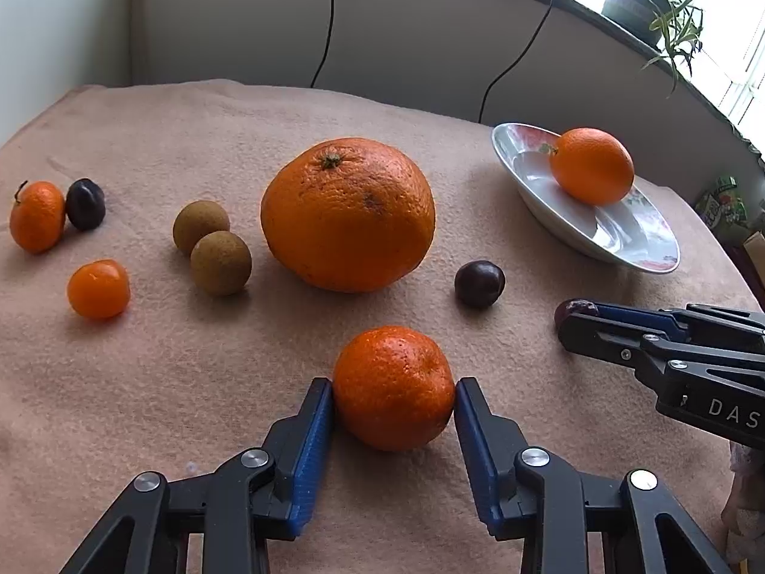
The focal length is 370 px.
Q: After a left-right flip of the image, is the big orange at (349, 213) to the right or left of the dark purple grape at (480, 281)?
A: Right
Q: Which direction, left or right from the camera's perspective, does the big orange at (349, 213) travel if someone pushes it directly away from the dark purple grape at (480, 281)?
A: Left
